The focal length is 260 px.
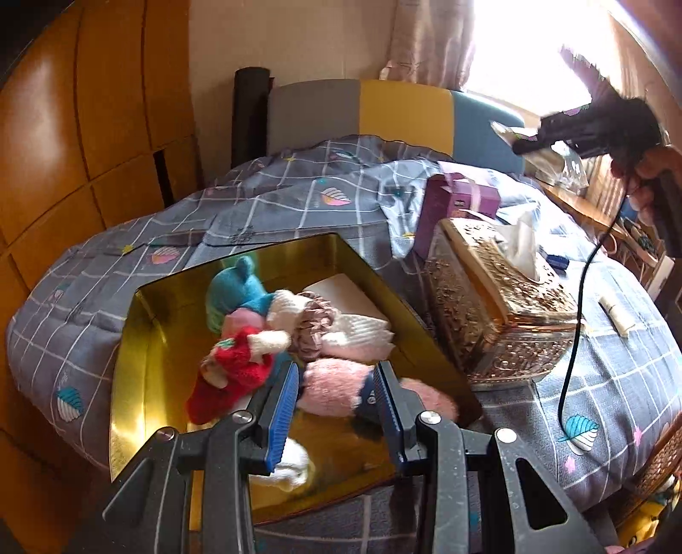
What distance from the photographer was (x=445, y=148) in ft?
2.803

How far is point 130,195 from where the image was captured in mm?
741

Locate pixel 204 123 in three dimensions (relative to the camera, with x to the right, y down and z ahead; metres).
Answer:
(-0.709, -0.944, 1.062)

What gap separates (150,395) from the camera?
212mm

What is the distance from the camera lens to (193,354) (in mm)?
256

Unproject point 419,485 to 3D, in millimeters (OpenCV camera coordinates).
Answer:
(65, 144, 155)

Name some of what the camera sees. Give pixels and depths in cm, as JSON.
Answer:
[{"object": "gold tin", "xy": [141, 341], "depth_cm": 24.3}, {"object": "pink plush", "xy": [333, 390], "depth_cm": 17.8}, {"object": "checked quilt", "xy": [299, 200], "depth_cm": 51.4}]

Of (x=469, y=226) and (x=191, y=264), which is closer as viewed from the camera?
(x=469, y=226)

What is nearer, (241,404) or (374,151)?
(241,404)

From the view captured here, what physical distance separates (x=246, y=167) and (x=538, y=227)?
92.7 centimetres

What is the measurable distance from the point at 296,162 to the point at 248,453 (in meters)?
0.762

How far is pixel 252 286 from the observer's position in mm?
249

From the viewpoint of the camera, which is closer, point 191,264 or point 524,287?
point 524,287

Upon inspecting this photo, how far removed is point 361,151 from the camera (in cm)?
81.1

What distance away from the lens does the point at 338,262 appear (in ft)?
1.123

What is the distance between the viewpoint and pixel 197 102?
3.181 ft

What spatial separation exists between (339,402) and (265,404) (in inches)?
4.05

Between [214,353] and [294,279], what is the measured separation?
7.20 inches
